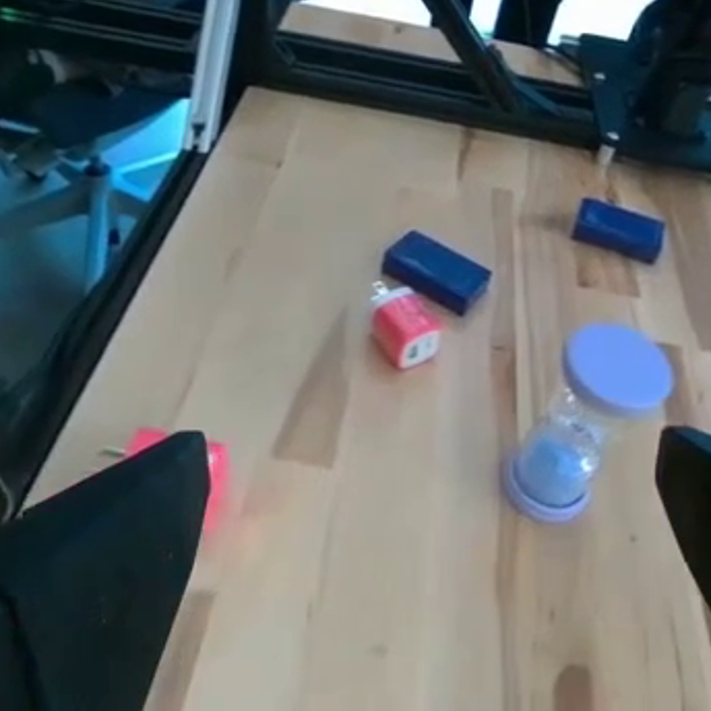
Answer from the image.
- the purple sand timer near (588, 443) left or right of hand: right
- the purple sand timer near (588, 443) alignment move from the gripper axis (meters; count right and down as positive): 0.079, 0.092
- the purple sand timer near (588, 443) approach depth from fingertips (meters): 0.164
